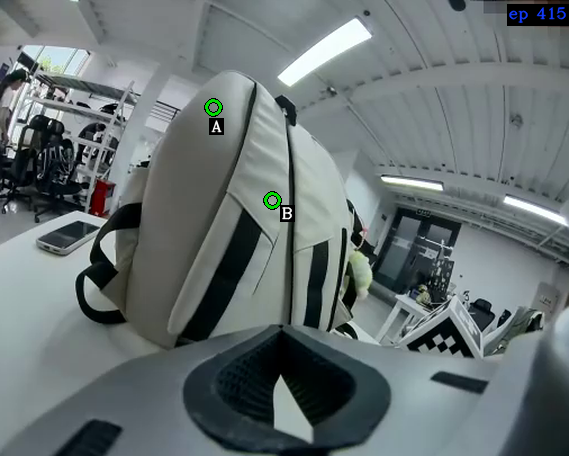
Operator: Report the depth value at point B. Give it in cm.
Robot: 17.6 centimeters
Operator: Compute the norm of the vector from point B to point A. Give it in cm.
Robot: 12.9 centimeters
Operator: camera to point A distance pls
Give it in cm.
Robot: 16.6 centimeters
